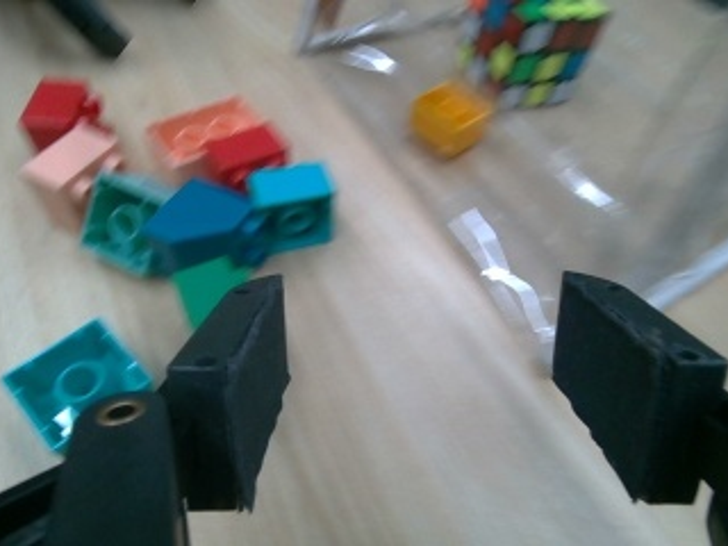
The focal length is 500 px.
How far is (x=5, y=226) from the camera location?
215 millimetres

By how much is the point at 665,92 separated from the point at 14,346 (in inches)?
15.56

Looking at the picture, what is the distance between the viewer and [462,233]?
23.7 centimetres

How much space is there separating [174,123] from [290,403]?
0.14 meters

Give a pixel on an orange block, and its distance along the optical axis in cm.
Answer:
(451, 117), 26.0 cm

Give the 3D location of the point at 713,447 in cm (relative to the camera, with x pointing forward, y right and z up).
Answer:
(6.5, 4.8, -2.4)

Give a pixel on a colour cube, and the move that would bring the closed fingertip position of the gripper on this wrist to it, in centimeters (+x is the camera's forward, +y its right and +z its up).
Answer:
(531, 39), offset (14.4, 7.5, 12.9)

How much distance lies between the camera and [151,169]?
24.2cm

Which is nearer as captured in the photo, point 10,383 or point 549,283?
point 10,383

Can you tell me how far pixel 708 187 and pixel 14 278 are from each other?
243 mm

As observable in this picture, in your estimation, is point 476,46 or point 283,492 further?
point 476,46

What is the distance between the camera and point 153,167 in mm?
243

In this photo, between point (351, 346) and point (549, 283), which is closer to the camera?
point (351, 346)

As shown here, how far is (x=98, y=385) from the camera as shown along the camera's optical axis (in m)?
0.16

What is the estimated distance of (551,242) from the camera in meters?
0.24

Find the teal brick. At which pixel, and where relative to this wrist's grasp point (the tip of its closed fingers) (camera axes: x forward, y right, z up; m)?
(76, 381), offset (0.050, -0.105, -0.028)

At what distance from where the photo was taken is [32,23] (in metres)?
0.30

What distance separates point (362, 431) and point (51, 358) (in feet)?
0.35

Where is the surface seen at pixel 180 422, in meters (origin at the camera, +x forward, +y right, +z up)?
(0.069, -0.025, -0.020)

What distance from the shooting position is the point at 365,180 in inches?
9.88
